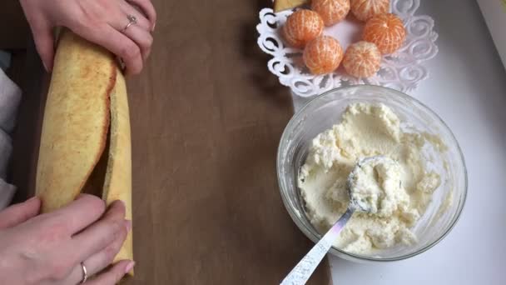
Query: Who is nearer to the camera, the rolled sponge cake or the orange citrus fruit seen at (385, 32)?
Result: The rolled sponge cake
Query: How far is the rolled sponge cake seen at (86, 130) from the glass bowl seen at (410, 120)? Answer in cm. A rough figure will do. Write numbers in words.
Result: Thirty-five centimetres
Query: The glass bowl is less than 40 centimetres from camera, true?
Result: Nope
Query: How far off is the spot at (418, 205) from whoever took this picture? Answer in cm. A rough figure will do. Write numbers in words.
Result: Seventy centimetres
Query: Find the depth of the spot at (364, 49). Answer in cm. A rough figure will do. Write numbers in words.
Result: Seventy-seven centimetres
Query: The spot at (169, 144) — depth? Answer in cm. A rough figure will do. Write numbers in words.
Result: Seventy-six centimetres
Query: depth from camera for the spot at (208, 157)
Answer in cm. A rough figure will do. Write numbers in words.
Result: Seventy-six centimetres
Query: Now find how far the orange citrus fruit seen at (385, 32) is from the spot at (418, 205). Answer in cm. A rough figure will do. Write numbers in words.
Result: Twenty-one centimetres
